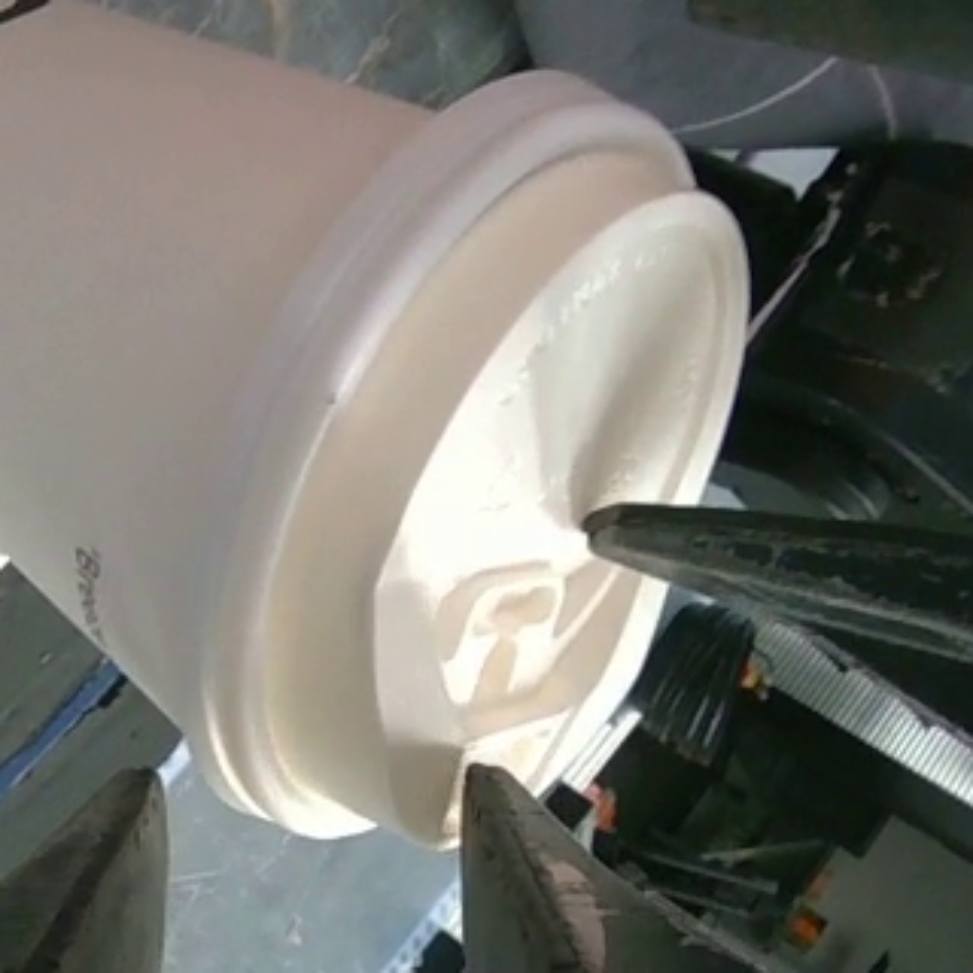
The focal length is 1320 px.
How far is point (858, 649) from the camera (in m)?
0.155
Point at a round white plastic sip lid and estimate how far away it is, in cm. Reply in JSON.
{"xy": [506, 339], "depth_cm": 10.6}
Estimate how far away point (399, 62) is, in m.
0.288
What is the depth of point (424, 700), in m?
0.126
